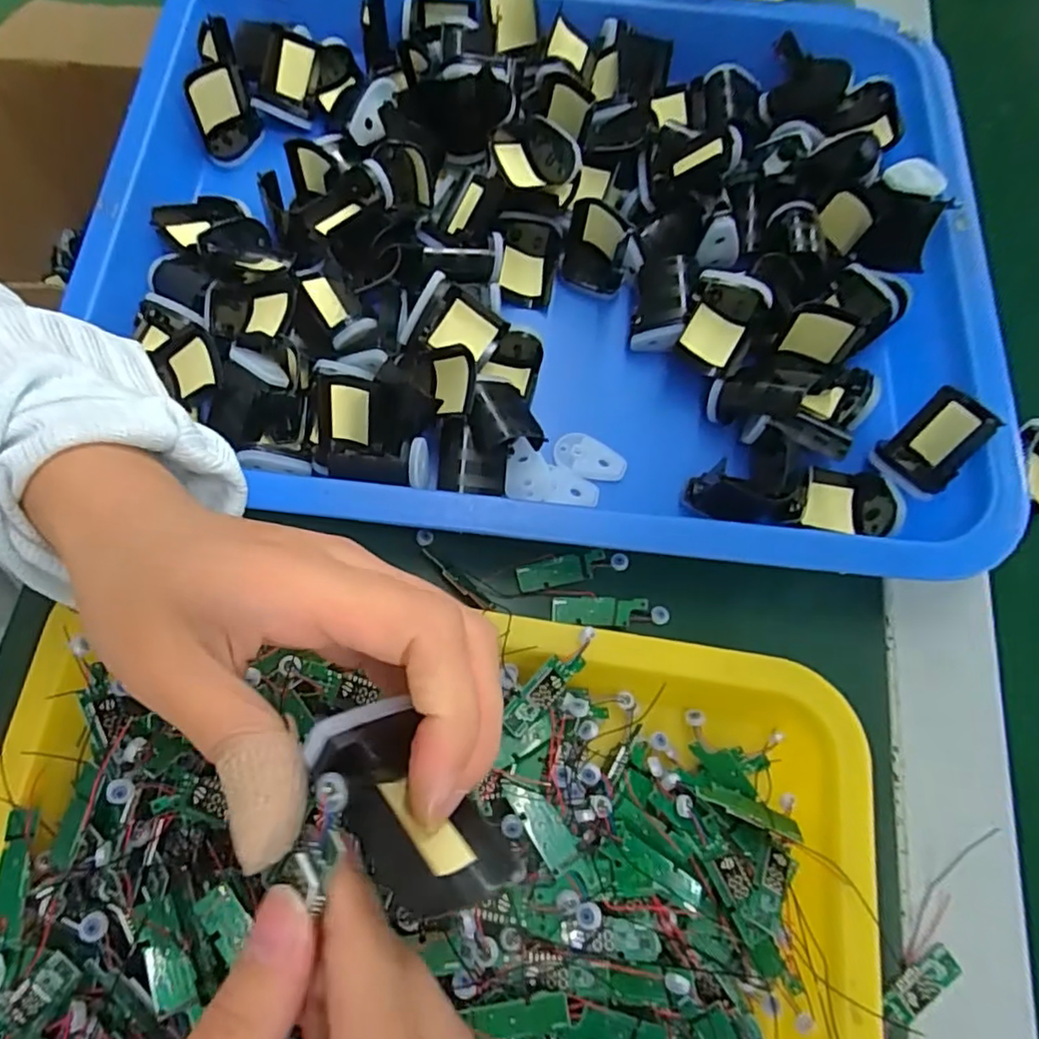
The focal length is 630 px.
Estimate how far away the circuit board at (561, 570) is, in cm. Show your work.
Opposite edges: (515, 577), (607, 560)
Actual size: about 4.4 cm
Size in the image = sqrt((607 - 515)^2 + (577 - 560)^2) = 94 px
Depth = focal length * actual size / size in the image = 630 * 4.4 / 94 = 29.5 cm
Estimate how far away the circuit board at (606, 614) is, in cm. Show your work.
Opposite edges: (550, 608), (648, 614)
Actual size: about 4.5 cm
Size in the image = sqrt((648 - 550)^2 + (614 - 608)^2) = 98 px
Depth = focal length * actual size / size in the image = 630 * 4.5 / 98 = 28.9 cm
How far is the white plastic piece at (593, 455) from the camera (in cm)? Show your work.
Opposite edges: (555, 441), (623, 478)
Actual size: about 3.8 cm
Size in the image = sqrt((623 - 555)^2 + (478 - 441)^2) = 77 px
Depth = focal length * actual size / size in the image = 630 * 3.8 / 77 = 31.1 cm
